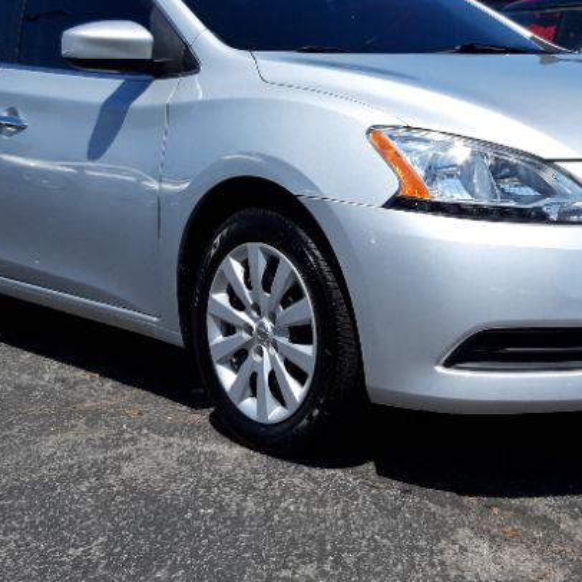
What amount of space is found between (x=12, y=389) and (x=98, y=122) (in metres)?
1.04

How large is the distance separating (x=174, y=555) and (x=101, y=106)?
1.85 meters

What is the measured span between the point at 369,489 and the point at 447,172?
35.0 inches

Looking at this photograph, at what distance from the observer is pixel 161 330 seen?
474 cm

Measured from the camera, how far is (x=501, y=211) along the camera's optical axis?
3.75 meters

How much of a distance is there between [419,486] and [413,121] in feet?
3.24

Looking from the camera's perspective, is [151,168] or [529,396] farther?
[151,168]

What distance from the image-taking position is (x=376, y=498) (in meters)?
3.97

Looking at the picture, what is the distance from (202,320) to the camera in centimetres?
448

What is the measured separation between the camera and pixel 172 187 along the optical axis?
4.55m

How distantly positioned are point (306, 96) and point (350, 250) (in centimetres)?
53

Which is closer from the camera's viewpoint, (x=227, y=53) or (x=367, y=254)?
(x=367, y=254)

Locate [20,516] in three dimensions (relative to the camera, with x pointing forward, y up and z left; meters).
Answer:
(3.93, -0.58, 0.70)

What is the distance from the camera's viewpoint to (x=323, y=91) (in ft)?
13.6

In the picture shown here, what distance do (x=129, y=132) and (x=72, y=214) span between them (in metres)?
0.41

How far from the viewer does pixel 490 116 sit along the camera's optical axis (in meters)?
3.90

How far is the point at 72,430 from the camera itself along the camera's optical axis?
15.5 feet

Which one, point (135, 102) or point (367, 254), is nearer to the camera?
point (367, 254)

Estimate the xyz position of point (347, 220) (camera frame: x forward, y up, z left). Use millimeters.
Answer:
(3902, 186, -149)

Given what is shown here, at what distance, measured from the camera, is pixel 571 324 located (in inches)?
147

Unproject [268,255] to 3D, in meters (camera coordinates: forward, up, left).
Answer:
(4.20, 0.10, 0.06)
